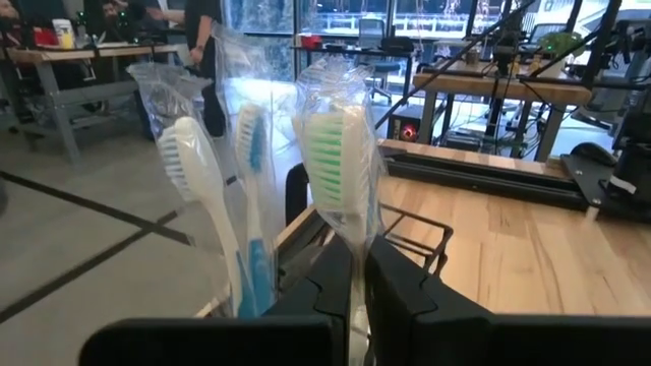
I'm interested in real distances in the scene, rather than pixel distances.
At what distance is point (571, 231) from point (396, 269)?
441 millimetres

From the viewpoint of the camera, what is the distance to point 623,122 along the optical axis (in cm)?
41.4

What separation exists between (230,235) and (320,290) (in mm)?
72

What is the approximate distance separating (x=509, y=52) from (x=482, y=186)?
1263 mm

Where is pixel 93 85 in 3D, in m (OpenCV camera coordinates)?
(-1.953, -0.836, 2.713)

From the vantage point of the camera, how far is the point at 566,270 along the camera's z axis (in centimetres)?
34.1

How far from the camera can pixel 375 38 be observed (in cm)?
416.9

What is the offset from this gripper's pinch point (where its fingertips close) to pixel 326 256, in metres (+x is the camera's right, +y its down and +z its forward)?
(-0.011, -0.001, -0.023)

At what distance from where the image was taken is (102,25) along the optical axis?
3046mm

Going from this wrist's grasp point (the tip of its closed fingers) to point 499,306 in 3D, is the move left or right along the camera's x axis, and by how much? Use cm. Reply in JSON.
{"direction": "right", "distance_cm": 14.6}

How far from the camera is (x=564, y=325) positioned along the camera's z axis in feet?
0.116

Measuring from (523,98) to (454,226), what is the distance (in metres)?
1.367

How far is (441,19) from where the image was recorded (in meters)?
3.810

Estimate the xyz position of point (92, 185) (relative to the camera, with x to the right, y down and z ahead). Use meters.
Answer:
(-1.680, -0.004, 2.326)

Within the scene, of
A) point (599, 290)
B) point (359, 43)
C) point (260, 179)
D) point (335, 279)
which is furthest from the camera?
point (359, 43)

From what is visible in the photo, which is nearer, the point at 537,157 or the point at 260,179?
the point at 260,179

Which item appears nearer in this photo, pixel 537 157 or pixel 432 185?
pixel 432 185

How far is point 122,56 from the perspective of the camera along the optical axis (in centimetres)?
304.3

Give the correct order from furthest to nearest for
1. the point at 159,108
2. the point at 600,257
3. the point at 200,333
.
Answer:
the point at 600,257, the point at 159,108, the point at 200,333

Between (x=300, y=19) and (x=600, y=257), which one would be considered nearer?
(x=600, y=257)

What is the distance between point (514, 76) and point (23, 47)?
333.1cm

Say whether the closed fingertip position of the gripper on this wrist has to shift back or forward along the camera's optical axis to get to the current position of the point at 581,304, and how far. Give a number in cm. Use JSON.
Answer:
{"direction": "forward", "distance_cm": 18.9}

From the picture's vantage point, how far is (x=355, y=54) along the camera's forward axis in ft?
14.076

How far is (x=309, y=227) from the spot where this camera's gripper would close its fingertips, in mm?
285

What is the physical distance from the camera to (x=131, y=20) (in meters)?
3.248

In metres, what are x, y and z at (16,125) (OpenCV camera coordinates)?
(-2.605, -0.508, 2.732)

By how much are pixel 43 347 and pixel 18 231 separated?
997 mm
